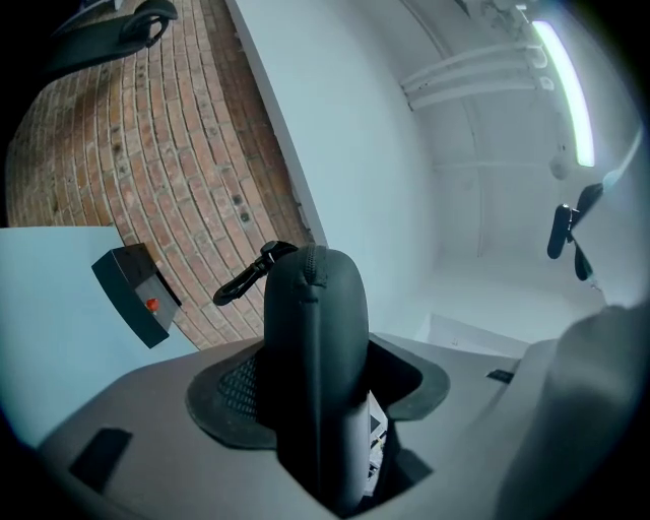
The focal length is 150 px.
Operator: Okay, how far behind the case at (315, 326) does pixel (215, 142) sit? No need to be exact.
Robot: 350 mm
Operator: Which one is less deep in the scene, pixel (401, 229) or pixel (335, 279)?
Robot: Pixel (335, 279)
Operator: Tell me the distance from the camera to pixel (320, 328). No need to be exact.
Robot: 74 mm
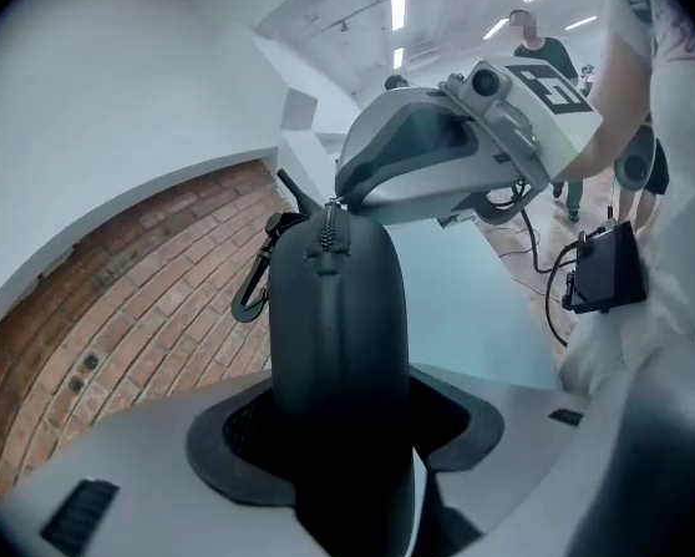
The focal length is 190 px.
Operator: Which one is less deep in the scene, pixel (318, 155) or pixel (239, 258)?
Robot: Pixel (239, 258)
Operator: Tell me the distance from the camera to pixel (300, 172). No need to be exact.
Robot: 954 mm
